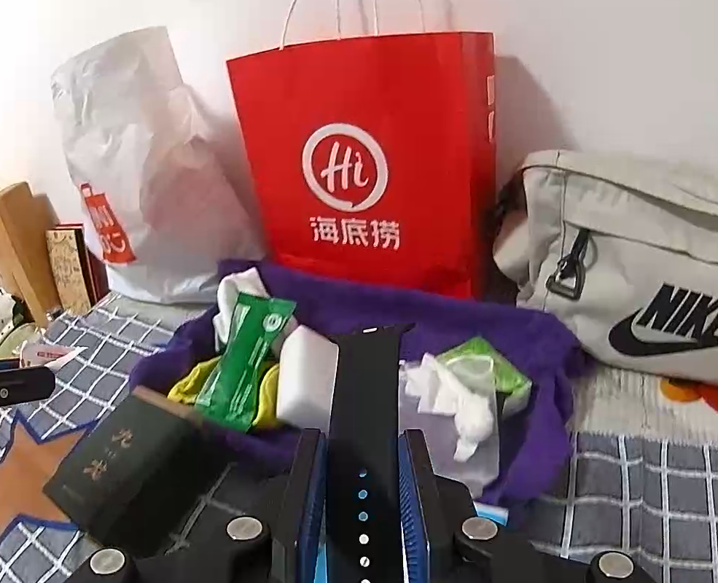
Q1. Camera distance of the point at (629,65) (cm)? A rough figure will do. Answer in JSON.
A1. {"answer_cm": 34}

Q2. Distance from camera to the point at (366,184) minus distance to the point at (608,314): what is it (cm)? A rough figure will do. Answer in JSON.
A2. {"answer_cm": 6}

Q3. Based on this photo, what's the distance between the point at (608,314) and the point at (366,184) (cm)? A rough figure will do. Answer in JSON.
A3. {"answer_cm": 24}

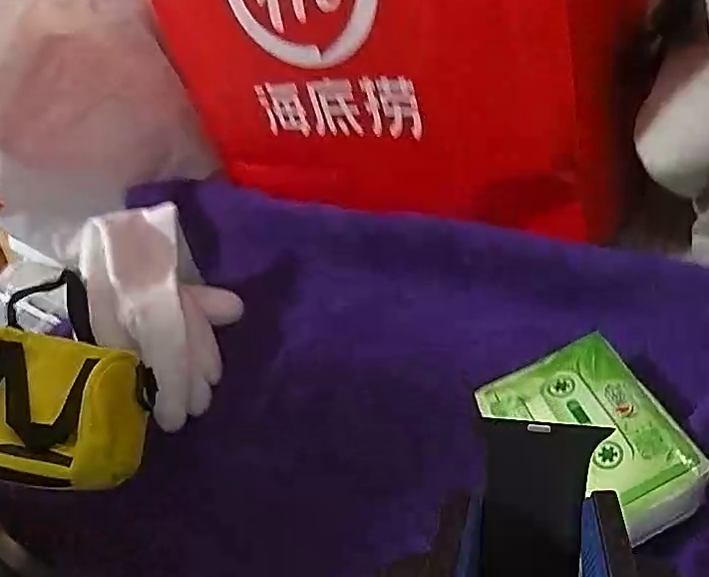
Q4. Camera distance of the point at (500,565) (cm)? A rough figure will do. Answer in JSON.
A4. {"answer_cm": 11}

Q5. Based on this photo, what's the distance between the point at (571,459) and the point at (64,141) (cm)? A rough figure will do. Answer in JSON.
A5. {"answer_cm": 34}

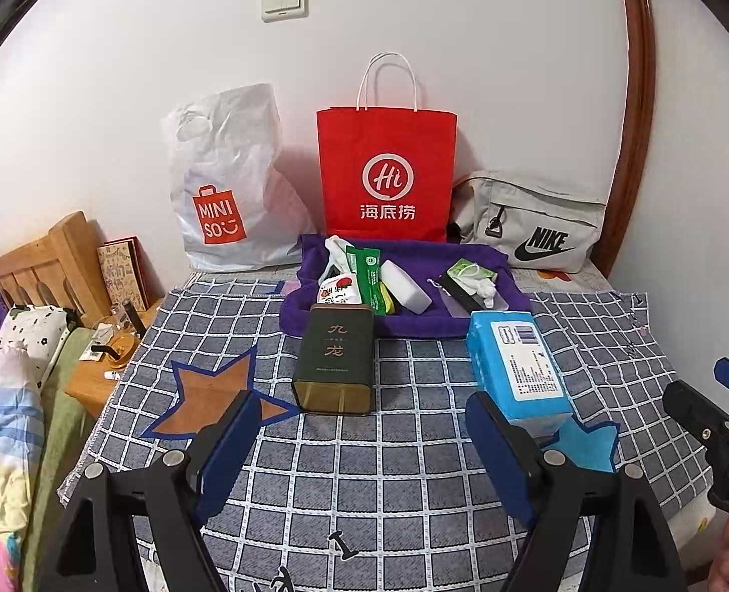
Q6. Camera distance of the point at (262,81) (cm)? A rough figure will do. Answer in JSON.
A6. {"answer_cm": 48}

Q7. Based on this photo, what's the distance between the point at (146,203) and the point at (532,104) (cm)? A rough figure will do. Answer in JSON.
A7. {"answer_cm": 94}

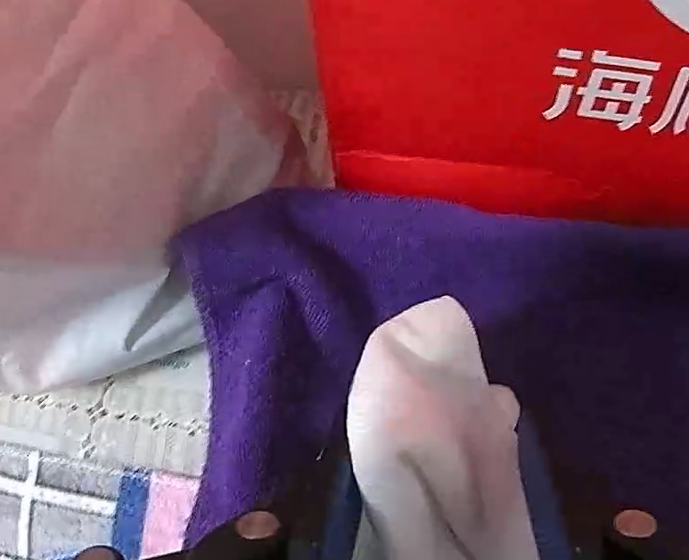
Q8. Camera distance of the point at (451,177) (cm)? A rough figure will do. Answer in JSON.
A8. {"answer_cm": 18}

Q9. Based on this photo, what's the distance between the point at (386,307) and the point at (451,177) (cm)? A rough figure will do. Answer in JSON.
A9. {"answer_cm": 5}

